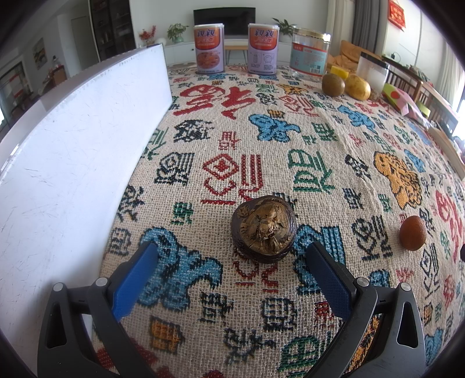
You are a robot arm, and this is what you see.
<question>the dark wrinkled fruit at 264,229, width</question>
<answer>roughly 0.039 m</answer>
<question>Is the cans at 209,48 farther from the camera than the table at 290,151, or is it the other way around?</question>
<answer>The cans is further away.</answer>
<question>Say the depth of the dark wrinkled fruit at 264,229.</question>
<answer>Looks like 0.089 m.</answer>
